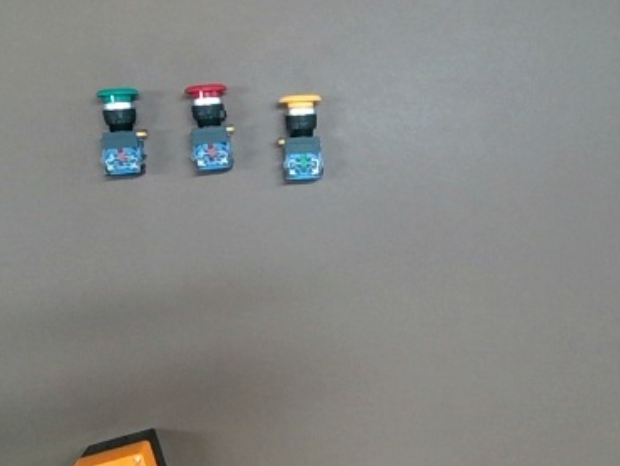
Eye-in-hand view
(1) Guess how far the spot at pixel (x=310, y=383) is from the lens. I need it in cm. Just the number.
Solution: 64.1
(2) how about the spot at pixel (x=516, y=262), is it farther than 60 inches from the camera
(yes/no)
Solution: no
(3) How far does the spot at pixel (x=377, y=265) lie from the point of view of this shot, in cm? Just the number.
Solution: 63.4
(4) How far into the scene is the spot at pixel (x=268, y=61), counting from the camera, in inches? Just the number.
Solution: 24.1
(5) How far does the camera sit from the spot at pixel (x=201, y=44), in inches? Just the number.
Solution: 24.0
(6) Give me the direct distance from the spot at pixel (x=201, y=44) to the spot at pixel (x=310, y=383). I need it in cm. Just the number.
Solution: 34.2
